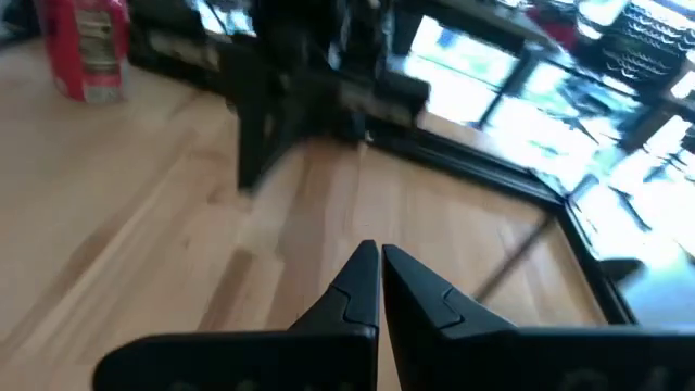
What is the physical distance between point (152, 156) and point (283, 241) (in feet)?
0.52

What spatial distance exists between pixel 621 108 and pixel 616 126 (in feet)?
0.56

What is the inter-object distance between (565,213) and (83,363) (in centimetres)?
56.5

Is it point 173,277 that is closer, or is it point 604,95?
point 173,277

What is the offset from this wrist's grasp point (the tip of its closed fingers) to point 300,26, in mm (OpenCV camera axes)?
(-43, -122, 102)

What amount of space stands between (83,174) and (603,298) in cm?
55.9

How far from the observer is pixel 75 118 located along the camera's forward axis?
0.35 metres

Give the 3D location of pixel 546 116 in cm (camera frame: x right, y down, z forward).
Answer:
(177.3, -74.2, 322.1)

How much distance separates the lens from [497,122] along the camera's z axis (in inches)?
118.52

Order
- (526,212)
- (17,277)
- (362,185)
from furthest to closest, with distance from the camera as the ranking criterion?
(526,212), (362,185), (17,277)

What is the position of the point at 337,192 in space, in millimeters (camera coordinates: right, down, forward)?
(-19, -5, 397)

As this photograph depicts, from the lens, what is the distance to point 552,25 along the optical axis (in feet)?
6.94

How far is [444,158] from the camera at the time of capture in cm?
50.0

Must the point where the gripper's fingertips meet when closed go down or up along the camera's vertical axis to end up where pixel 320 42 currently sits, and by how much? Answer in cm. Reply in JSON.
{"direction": "up", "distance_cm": 11.3}

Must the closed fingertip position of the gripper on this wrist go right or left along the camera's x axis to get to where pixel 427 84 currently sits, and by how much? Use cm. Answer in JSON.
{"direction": "right", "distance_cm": 3.5}

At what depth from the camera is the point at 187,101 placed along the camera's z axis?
1.393 feet

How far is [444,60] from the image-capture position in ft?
10.69

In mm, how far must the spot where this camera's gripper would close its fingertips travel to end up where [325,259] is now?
224

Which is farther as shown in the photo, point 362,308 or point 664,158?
point 664,158

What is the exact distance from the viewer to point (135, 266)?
263mm

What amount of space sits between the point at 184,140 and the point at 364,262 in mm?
351

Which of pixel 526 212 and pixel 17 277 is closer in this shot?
pixel 17 277

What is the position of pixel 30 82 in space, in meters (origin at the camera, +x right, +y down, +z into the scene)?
(-0.338, -0.120, 0.363)

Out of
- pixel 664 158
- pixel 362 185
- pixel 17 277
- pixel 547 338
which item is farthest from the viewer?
pixel 664 158

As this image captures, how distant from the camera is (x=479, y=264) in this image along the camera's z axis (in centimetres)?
39.2

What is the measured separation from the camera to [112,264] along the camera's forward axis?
258 millimetres

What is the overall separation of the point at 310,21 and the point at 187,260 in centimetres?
20.2
